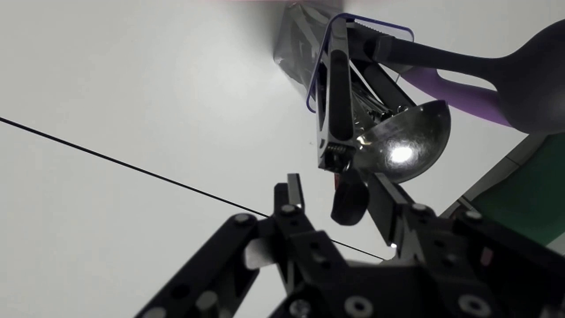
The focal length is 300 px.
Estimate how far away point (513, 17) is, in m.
0.537
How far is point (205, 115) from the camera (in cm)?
48.1
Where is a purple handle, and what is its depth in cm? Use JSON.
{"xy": [473, 100], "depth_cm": 28.2}
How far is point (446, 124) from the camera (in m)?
0.207
